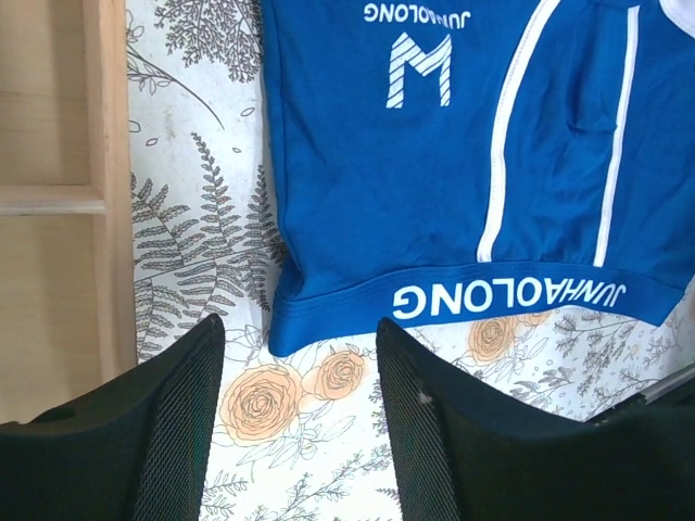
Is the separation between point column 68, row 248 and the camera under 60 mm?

No.

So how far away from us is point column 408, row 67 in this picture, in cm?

19.6

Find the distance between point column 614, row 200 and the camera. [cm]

30.3

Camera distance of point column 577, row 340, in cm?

33.6

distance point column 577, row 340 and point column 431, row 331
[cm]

14.1

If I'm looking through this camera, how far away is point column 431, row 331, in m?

0.255

